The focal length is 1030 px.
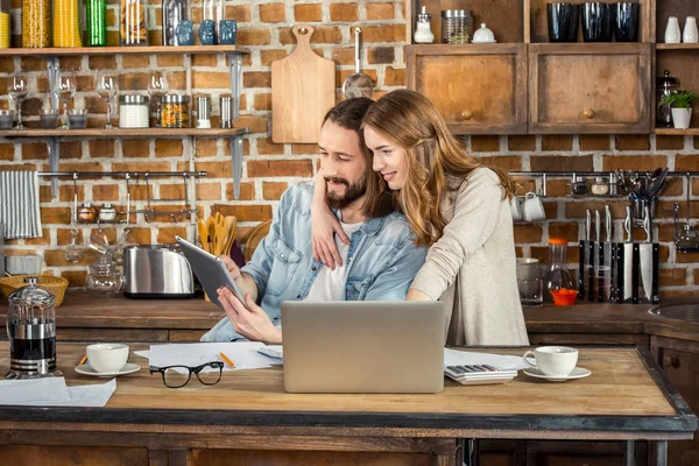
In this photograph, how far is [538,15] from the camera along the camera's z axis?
13.5 ft

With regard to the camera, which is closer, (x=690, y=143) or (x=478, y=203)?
(x=478, y=203)

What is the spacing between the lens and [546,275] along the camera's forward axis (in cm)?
411

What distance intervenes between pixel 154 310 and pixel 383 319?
1908mm

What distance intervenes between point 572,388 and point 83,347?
1249 mm

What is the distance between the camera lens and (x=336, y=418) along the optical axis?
1990 millimetres

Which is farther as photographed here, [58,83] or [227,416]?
[58,83]

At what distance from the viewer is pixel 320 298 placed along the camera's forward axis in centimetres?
296

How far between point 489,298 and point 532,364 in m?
0.48

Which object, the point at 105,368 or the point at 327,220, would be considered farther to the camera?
the point at 327,220

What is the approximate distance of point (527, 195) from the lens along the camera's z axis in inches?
163

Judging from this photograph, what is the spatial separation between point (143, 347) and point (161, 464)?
65cm

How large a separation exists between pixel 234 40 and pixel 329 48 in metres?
0.39

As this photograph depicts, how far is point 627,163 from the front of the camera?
13.7 ft

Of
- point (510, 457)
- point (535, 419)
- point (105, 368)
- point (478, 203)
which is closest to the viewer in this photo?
point (535, 419)

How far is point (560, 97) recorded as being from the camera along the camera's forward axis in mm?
3953

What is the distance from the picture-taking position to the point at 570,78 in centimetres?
394

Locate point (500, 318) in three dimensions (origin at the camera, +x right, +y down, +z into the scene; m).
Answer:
(0.42, 0.24, 2.86)

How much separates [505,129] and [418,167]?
1.25 m

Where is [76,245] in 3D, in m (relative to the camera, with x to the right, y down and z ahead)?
(-1.16, 0.05, 4.37)

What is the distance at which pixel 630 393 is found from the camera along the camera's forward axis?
2.16m

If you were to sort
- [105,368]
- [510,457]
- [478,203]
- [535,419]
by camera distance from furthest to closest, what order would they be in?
[510,457] → [478,203] → [105,368] → [535,419]

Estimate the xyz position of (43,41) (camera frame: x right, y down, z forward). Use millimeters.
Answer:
(-1241, -778, 4176)
